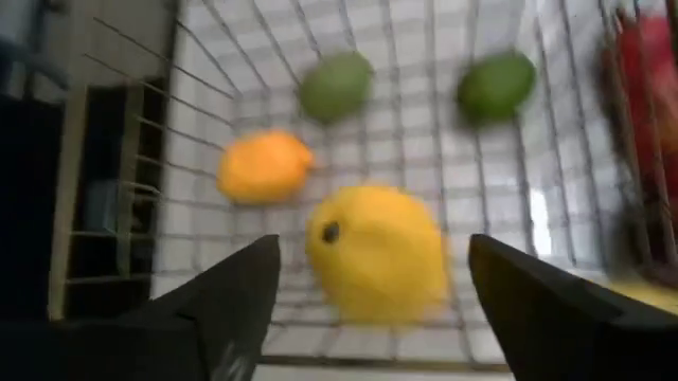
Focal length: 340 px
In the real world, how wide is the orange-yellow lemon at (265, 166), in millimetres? Roughly 65mm.
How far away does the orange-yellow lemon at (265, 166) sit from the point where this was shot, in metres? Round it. It's about 0.23m away.
